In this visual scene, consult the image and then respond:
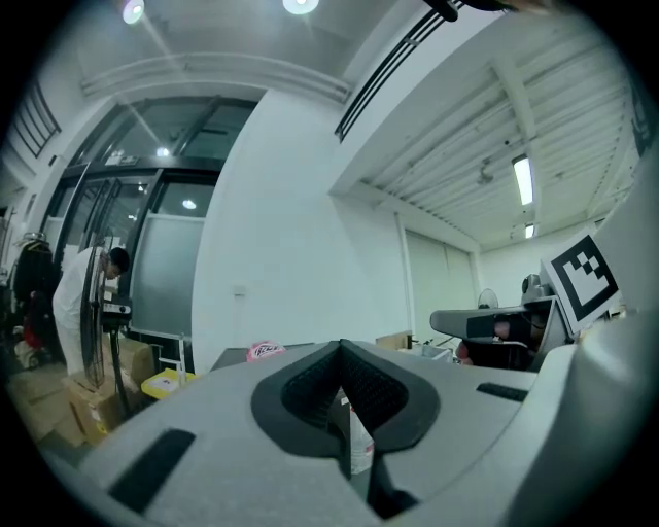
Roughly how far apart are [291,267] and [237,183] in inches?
38.52

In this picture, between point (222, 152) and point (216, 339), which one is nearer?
point (216, 339)

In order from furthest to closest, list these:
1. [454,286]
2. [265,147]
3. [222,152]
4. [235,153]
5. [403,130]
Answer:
[454,286] → [222,152] → [265,147] → [235,153] → [403,130]

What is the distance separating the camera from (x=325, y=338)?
135.6cm

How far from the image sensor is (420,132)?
1179 mm

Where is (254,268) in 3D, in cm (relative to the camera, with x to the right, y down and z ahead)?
(-66.0, 3.6, 121.4)

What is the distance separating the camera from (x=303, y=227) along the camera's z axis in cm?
148.8

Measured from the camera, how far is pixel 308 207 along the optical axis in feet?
5.121

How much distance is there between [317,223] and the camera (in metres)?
1.570

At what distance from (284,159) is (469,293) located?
208.09 inches

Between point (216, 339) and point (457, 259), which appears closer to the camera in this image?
point (216, 339)

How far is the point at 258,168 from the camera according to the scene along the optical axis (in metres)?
1.387

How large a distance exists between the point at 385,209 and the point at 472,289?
13.461 feet

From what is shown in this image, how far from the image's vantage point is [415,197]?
7.067 feet

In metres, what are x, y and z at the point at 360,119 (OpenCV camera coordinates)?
(0.249, -1.351, 1.140)

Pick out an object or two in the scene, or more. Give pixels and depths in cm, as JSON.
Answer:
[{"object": "pink bag", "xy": [265, 351], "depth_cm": 69.9}]

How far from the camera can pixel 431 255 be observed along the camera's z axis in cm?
283.4

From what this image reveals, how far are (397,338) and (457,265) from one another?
3134 mm
